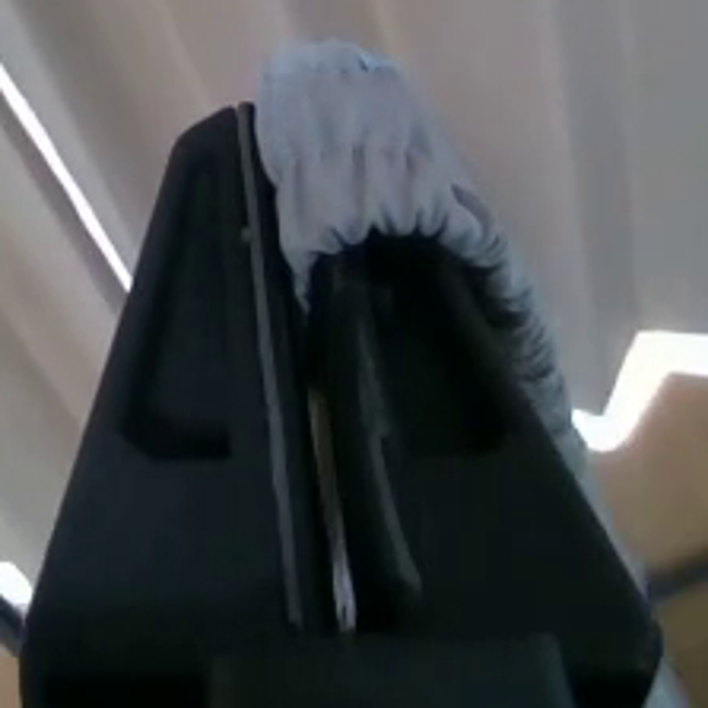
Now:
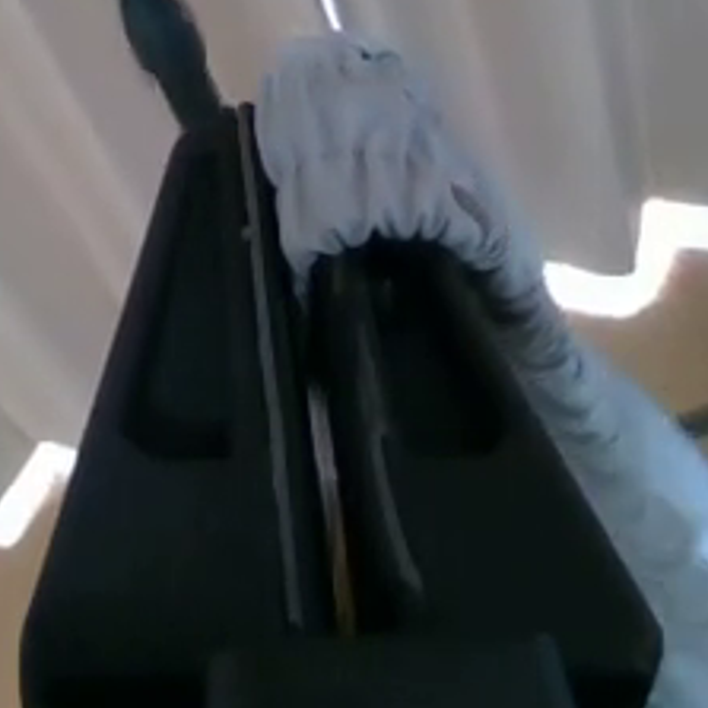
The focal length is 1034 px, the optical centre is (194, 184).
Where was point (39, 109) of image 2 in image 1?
out of view
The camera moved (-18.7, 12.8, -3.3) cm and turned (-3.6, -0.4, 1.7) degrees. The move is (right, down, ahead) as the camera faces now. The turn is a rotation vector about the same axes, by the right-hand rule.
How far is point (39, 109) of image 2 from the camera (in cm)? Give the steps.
Same point in image 1: out of view, so can't triangulate
Depth by eye: about 86.0 cm
